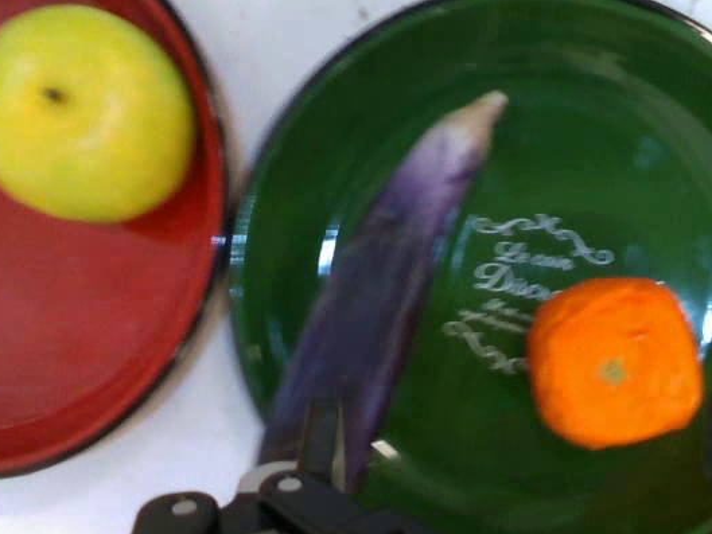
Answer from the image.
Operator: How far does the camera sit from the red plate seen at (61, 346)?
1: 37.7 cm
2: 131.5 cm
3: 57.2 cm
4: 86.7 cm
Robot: 1
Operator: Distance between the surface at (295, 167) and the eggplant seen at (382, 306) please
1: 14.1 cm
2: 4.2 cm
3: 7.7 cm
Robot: 3
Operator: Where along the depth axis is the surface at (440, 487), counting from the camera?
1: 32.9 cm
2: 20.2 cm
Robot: 1
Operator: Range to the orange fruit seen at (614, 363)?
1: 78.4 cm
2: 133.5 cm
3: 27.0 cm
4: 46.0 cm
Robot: 3
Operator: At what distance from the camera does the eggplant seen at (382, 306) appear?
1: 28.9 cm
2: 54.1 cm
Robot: 1
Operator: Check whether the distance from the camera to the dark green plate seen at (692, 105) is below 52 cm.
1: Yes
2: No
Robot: 1
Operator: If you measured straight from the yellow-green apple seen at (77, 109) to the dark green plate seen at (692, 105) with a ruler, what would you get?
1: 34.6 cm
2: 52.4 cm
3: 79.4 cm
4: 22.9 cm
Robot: 4
